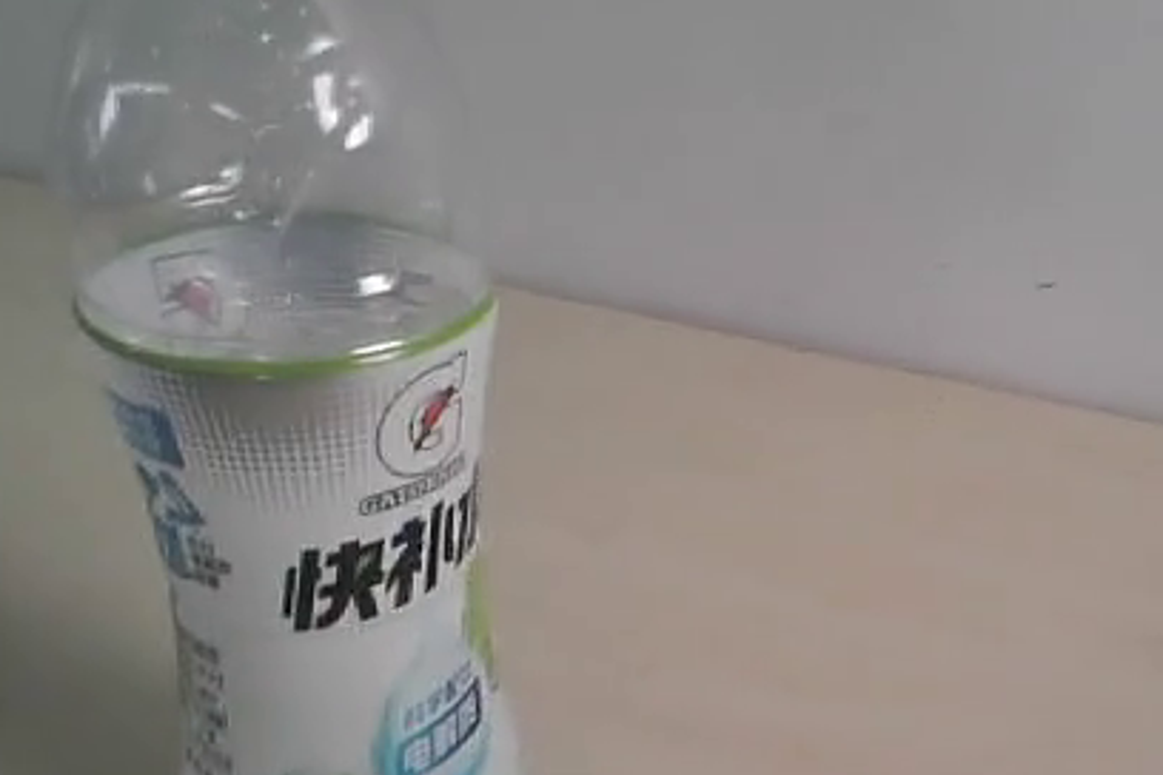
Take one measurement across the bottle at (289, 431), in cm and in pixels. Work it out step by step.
Real size ~ 6.1 cm
Endpoints: (129, 460), (483, 397)
Size in pixels = sqrt((483 - 129)**2 + (460 - 397)**2) = 360 px
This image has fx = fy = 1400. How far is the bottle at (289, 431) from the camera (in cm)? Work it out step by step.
Distance from the camera = focal length * real size / size in pixels = 1400 * 6.1 / 360 = 23.7 cm
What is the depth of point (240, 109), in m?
0.223
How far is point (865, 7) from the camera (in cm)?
50.9
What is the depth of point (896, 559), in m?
0.450
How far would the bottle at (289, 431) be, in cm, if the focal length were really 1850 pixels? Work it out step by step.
Distance from the camera = focal length * real size / size in pixels = 1850 * 6.1 / 360 = 31.3 cm
